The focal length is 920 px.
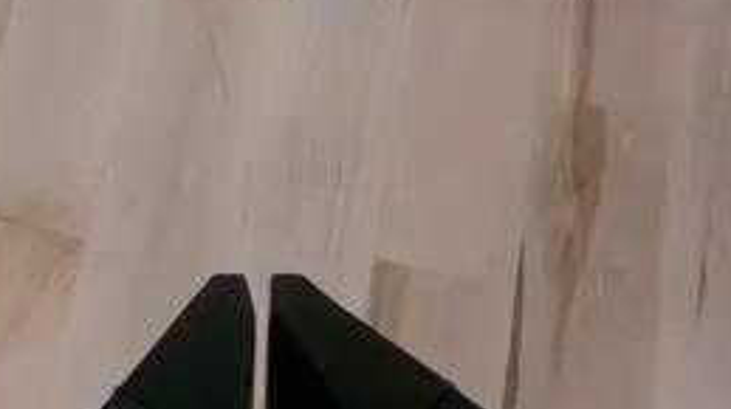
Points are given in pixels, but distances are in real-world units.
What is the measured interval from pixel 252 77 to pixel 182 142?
0.032m

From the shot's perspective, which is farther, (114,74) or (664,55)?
(664,55)

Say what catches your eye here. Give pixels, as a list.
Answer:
- table (261,311)

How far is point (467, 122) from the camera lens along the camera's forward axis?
305 millimetres

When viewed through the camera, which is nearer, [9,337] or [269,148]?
[9,337]

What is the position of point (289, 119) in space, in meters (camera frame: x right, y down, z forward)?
(-0.025, -0.027, 0.294)

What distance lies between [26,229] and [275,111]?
87 millimetres

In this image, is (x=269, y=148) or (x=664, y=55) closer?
(x=269, y=148)

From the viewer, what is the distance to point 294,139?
29.3 cm

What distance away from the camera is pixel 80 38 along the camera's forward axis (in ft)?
0.943

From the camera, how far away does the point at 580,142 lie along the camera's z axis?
310 millimetres

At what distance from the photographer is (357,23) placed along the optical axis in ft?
1.006

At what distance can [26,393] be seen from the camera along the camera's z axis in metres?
0.258

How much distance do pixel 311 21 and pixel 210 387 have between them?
0.794ft

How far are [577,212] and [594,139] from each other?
2.5cm

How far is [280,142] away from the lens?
29.2 centimetres

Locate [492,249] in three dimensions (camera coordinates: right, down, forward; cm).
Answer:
(3.7, 1.4, 29.6)

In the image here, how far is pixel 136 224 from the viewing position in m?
0.276
